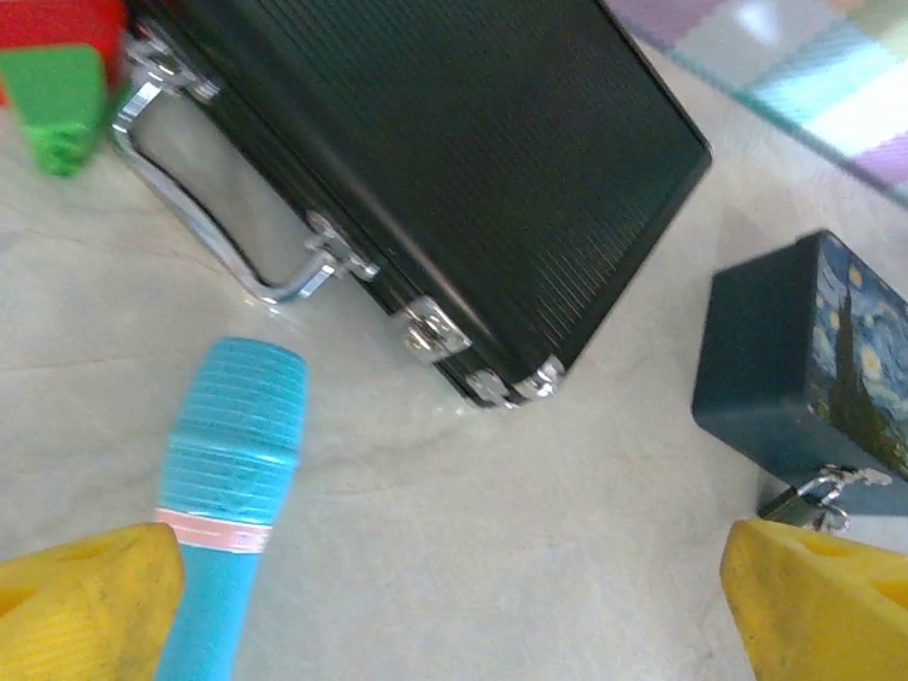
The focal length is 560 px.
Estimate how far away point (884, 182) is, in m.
0.60
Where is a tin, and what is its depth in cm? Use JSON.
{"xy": [802, 355], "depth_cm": 30.5}
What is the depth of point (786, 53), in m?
0.46
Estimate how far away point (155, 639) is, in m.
0.09
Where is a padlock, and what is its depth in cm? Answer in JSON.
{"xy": [815, 495], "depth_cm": 35.0}
